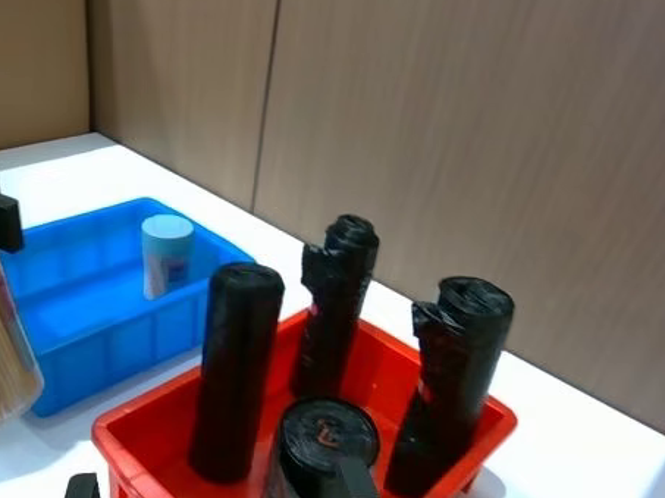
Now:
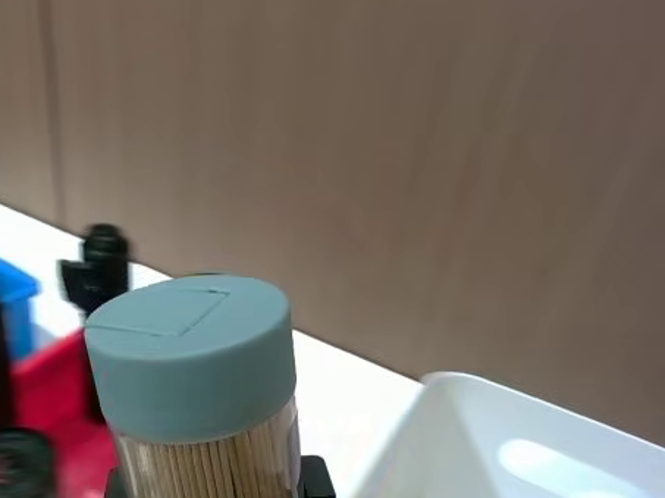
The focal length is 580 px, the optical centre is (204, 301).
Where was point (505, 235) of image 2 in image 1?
out of view
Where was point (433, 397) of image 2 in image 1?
out of view
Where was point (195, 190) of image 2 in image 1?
[406, 190]
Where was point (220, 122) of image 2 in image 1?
[450, 126]
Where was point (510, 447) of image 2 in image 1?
out of view
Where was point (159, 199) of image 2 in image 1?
[363, 195]
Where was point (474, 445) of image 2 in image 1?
out of view
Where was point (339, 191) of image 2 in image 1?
[575, 209]
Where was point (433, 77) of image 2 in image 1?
out of view
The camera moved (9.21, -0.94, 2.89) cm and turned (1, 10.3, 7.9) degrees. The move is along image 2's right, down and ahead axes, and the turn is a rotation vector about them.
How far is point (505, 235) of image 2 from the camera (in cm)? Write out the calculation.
In image 1: out of view, so can't triangulate
Depth ~ 44.4 cm
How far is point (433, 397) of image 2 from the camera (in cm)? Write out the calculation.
In image 1: out of view, so can't triangulate
Depth ~ 36.5 cm
